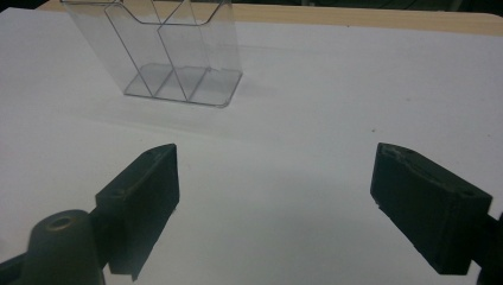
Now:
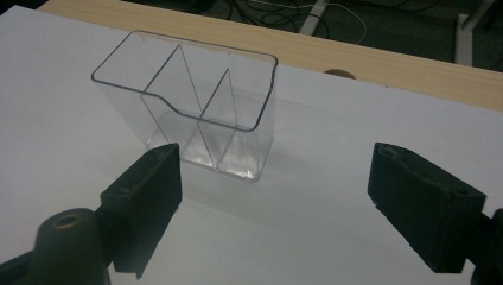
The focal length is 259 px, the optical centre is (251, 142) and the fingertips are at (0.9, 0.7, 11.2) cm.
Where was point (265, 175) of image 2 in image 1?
[234, 101]
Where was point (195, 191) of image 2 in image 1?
[169, 121]
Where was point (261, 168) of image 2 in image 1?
[230, 96]
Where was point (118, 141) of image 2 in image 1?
[97, 92]
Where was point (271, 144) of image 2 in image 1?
[239, 78]
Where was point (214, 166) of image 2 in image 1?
[186, 100]
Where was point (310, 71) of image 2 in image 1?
[274, 22]
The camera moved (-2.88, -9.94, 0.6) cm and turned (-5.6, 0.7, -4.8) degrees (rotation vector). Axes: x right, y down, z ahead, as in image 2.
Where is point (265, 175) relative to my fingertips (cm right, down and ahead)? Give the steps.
In image 1: (234, 101)
Lens distortion: small
With the camera's turn undone = (234, 101) rotated by (5.6, -0.7, 4.8) degrees = (235, 73)
Disparity in y = 73 − 175 = -102 px
Pixels from centre = 73 − 142 = -69 px
Depth = (focal length × move down − pixels from centre × move ahead) ÷ disparity = (259 × (-9.94) − (-69) × 0.6) ÷ (-102) = (-2574.46 − (-41.4)) ÷ (-102) = -2533.06 ÷ (-102) = 24.8 cm
Right of the camera = (x − centre x) × depth ÷ focal length = (265 − 251) × 24.8 ÷ 259 = 1.3 cm
Down from the camera = (y − centre y) × depth ÷ focal length = (175 − 142) × 24.8 ÷ 259 = 3.2 cm
From the fingertips = (right, down, depth) − fingertips = (1.3, 3.2, 24.8) − (0.9, 0.7, 11.2) = (0.4, 2.5, 13.6) cm
Between the fingers? no
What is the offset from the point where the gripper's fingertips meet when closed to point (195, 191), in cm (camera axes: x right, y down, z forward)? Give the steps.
In image 1: (169, 121)
Lens distortion: small
With the camera's turn undone = (169, 121) rotated by (5.6, -0.7, 4.8) degrees = (167, 88)
Disparity in y = 88 − 191 = -103 px
Pixels from centre = 88 − 142 = -54 px
Depth = (focal length × move down − pixels from centre × move ahead) ÷ disparity = (259 × (-9.94) − (-54) × 0.6) ÷ (-103) = (-2574.46 − (-32.4)) ÷ (-103) = -2542.06 ÷ (-103) = 24.7 cm
Right of the camera = (x − centre x) × depth ÷ focal length = (195 − 251) × 24.7 ÷ 259 = -5.3 cm
Down from the camera = (y − centre y) × depth ÷ focal length = (191 − 142) × 24.7 ÷ 259 = 4.7 cm
From the fingertips = (right, down, depth) − fingertips = (-5.3, 4.7, 24.7) − (0.9, 0.7, 11.2) = (-6.2, 4.0, 13.5) cm
Between the fingers? no
